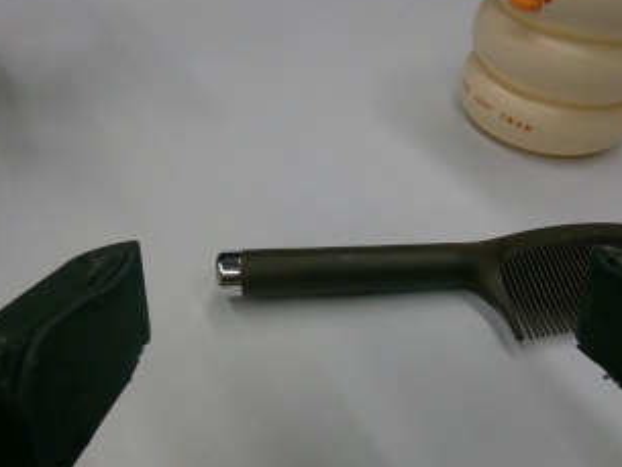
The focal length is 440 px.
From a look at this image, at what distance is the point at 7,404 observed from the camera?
0.05 meters

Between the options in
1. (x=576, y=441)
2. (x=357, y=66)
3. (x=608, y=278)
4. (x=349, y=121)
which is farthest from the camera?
(x=357, y=66)

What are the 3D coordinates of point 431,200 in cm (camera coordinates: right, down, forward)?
(6.1, -1.6, 22.2)

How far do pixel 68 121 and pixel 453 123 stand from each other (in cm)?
23.2

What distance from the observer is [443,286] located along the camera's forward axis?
0.18 meters

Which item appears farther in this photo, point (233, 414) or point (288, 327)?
point (288, 327)

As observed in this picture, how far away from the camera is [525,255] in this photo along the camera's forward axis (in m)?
0.18

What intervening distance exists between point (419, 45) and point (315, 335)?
0.25 meters

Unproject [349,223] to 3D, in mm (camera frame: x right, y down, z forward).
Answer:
(19, -5, 213)

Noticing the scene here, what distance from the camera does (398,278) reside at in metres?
0.18

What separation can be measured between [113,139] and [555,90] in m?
0.24

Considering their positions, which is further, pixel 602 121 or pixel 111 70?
pixel 111 70

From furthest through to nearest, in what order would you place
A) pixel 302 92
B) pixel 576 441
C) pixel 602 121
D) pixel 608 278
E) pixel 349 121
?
pixel 302 92
pixel 349 121
pixel 602 121
pixel 576 441
pixel 608 278

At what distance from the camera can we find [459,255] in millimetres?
179

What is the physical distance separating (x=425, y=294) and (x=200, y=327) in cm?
9.3

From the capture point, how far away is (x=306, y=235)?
0.681 ft

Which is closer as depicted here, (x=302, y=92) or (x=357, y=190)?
(x=357, y=190)

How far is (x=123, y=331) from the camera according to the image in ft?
0.25

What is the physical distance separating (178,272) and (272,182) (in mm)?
69

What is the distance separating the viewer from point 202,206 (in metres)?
0.22

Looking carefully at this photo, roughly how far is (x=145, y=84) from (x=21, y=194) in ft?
0.36

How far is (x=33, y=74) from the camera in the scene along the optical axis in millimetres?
303

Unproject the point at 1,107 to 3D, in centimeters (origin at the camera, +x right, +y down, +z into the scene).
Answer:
(-19.3, -7.9, 27.8)
